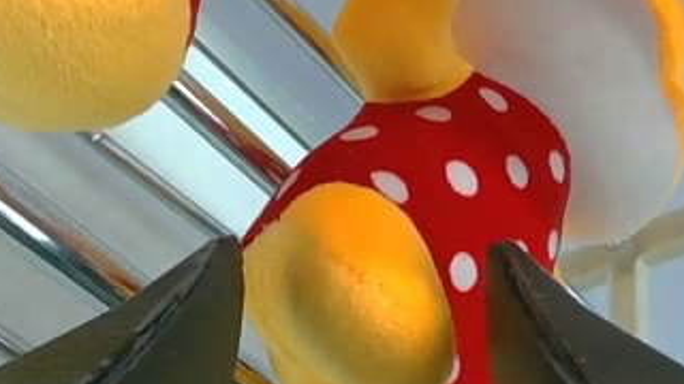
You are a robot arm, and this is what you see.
If this photo were printed and then turned round through a half circle, which side would the toy be on, left or right?
Answer:
left
If the photo were rotated a quarter turn counterclockwise, would the toy end up nearer the bottom or top?
Answer:
top
